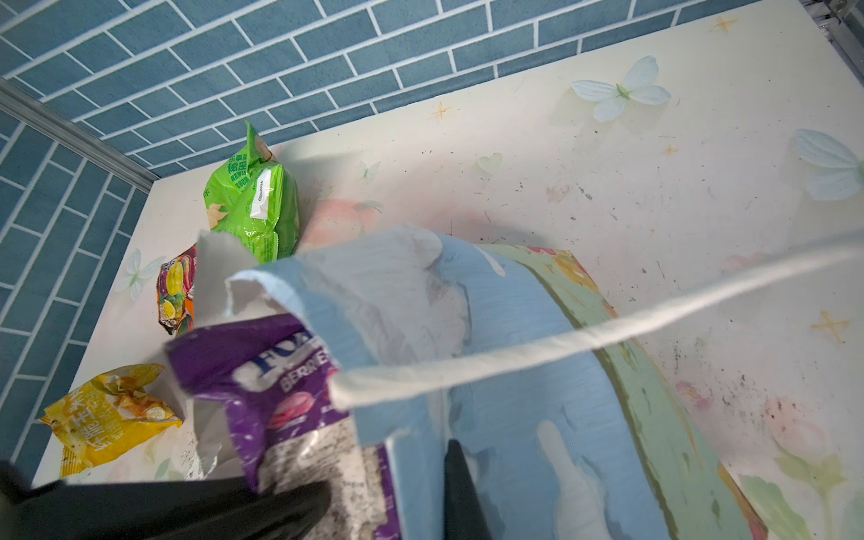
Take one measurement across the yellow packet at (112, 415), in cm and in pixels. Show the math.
Real size: about 9.6 cm
Edge pixels: (93, 378), (130, 448)
Apparent size = sqrt((130 - 93)^2 + (448 - 378)^2) = 79 px
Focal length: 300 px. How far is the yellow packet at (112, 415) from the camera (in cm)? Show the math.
Distance from the camera = focal length * real size / apparent size = 300 * 9.6 / 79 = 36.5 cm
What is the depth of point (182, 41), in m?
0.445
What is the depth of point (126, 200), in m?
0.629
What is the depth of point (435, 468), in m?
0.077
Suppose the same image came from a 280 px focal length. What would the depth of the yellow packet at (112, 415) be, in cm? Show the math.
Distance from the camera = focal length * real size / apparent size = 280 * 9.6 / 79 = 34.0 cm
